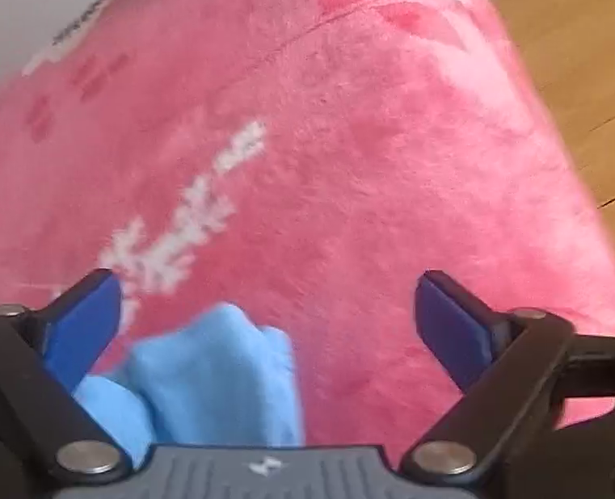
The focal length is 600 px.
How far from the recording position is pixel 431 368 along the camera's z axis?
0.187 meters

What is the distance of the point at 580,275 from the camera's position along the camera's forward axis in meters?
0.203

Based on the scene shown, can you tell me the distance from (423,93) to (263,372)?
14.8 cm

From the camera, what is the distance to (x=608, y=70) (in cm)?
82.2

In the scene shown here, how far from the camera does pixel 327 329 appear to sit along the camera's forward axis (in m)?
0.216

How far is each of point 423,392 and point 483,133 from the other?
0.386 ft

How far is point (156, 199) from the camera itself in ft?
1.110

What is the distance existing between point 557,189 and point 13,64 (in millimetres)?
1799

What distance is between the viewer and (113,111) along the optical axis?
1.537ft

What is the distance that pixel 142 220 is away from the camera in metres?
0.334

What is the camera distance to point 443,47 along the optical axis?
0.292 meters

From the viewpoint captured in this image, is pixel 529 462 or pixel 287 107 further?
pixel 287 107

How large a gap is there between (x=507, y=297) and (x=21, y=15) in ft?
5.696

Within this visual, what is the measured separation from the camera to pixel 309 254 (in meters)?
0.242

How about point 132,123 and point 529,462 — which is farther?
point 132,123

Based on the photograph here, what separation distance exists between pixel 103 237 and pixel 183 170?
68 millimetres

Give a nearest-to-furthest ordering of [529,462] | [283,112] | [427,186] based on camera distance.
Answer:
[529,462]
[427,186]
[283,112]

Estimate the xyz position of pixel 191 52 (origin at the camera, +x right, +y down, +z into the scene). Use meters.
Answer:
(-0.087, -0.148, 0.432)

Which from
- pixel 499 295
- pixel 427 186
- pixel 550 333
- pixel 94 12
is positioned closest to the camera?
pixel 550 333

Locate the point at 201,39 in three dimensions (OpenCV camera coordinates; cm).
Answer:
(-8.0, -15.8, 43.4)

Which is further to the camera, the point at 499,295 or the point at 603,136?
the point at 603,136

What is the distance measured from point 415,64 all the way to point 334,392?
0.539 feet

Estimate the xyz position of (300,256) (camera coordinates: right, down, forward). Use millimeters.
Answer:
(-3, 3, 244)
